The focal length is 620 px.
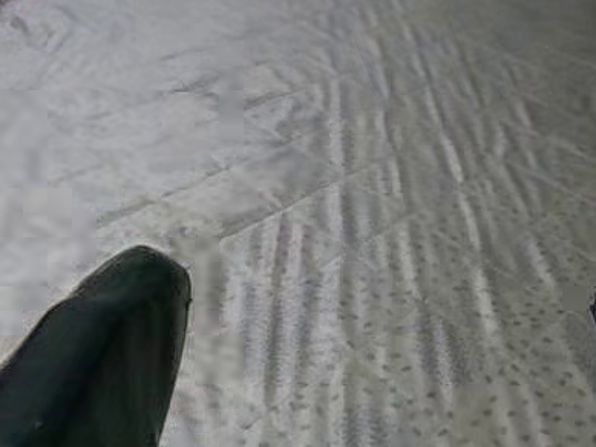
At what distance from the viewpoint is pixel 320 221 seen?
2.216ft

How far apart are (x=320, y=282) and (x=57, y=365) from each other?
0.543 meters

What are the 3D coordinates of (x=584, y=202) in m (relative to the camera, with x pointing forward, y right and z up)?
(0.727, 0.344, 0.025)

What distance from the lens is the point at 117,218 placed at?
66.7 cm

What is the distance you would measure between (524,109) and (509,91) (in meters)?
0.052

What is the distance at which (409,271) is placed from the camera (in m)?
0.622

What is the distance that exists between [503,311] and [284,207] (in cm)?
25.8

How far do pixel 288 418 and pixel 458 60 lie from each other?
71.2 centimetres

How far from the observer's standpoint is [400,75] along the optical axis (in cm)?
94.7

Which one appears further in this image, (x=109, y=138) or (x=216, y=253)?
(x=109, y=138)

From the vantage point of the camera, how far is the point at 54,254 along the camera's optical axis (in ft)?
2.040

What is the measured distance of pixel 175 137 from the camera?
2.586ft

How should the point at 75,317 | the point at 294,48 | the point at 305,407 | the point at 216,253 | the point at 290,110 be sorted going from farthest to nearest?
the point at 294,48, the point at 290,110, the point at 216,253, the point at 305,407, the point at 75,317

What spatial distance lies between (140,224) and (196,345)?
17.6 cm

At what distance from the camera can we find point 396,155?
30.78 inches

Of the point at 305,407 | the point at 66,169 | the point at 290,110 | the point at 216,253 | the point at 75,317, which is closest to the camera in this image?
the point at 75,317

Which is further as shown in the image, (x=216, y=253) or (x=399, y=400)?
(x=216, y=253)

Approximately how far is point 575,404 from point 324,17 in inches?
31.58

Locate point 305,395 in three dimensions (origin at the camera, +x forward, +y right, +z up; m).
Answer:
(0.505, 0.007, -0.141)

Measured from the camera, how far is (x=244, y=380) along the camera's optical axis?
0.515m

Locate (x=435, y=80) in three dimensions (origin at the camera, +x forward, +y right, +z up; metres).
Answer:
(0.940, 0.209, 0.215)

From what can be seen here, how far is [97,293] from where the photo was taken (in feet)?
0.262

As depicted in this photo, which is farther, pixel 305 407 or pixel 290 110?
pixel 290 110
